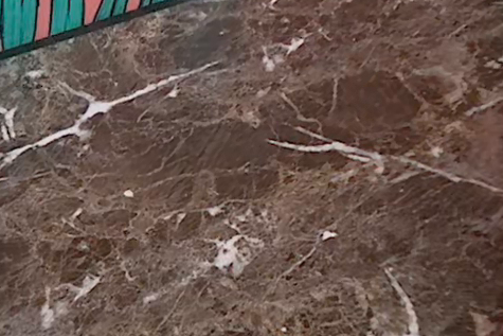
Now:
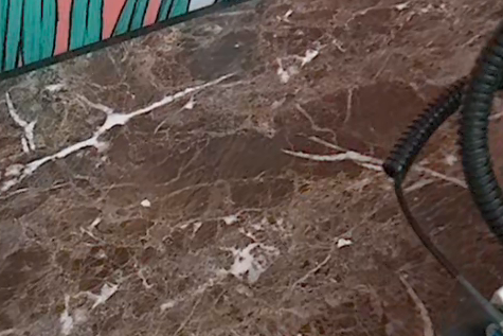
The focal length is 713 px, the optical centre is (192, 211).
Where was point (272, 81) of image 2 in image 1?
[257, 69]
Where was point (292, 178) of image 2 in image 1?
[277, 169]
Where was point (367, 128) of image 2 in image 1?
[353, 119]
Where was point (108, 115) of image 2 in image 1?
[90, 102]
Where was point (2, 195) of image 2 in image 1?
out of view
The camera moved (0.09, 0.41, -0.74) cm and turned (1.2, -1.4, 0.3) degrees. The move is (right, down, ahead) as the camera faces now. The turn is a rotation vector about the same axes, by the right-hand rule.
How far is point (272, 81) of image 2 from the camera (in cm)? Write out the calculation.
Match in image 1: (257, 69)
Lens distortion: small, but non-square pixels can throw off triangulation
Depth ≈ 55.4 cm
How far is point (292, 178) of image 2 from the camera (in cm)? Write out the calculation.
Match in image 1: (277, 169)
Lens distortion: small
Without the rotation = (277, 169) rotated by (-1.2, 1.4, -0.3) degrees = (294, 183)
Parallax in y = 183 - 178 = 5 px, too small to triangulate
Depth ≈ 49.4 cm
